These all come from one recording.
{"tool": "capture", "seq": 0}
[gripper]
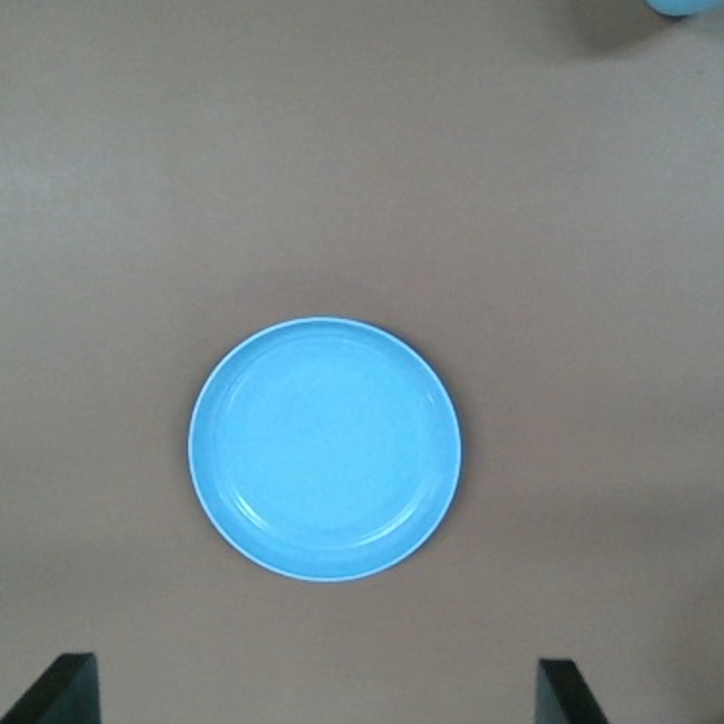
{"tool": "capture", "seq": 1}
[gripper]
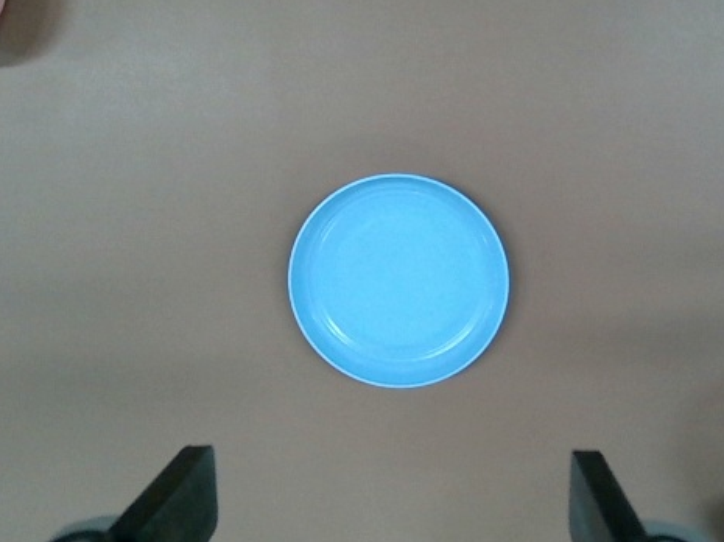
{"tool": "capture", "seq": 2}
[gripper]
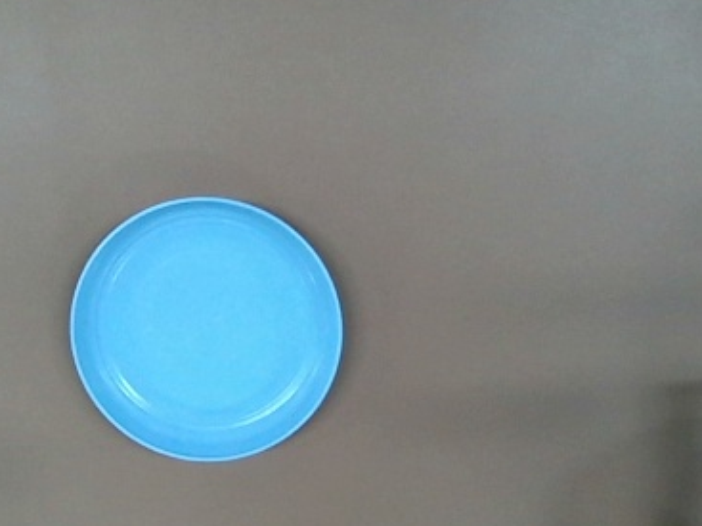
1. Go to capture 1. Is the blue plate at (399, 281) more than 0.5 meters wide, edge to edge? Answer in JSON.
{"value": false}
